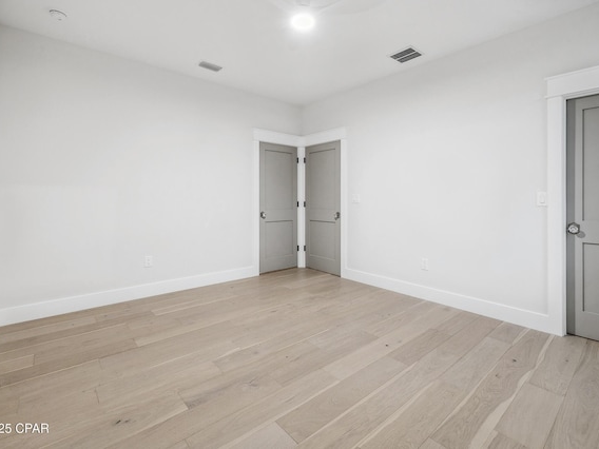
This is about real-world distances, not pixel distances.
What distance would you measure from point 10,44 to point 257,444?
158 inches

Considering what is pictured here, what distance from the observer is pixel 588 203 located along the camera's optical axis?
252cm

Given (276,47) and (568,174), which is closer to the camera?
(568,174)

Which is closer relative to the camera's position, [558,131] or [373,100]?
[558,131]

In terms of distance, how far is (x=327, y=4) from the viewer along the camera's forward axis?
2.26 metres

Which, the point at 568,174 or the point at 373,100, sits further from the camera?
the point at 373,100

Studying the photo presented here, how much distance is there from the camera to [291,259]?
210 inches

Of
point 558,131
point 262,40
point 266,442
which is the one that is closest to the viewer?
point 266,442

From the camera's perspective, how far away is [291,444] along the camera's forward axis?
1.50m

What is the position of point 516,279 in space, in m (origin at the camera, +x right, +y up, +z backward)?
(2.10, -0.54, -2.91)

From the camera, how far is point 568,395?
1.82m

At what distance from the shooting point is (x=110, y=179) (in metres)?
3.52

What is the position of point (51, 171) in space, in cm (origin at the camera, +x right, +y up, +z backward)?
(-249, 54, -319)

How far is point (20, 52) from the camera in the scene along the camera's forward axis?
3.03 m

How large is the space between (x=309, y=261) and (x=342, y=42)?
132 inches

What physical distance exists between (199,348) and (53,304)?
1.85 metres

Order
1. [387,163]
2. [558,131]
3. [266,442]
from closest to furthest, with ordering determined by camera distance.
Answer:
[266,442], [558,131], [387,163]

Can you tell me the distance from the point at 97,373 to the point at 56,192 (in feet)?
6.65

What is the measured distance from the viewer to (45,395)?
6.31ft

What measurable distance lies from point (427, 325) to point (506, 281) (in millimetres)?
920

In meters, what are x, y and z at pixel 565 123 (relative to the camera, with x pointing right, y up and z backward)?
(2.32, 0.88, -2.60)

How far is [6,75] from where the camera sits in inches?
117

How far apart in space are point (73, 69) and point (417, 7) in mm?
3413
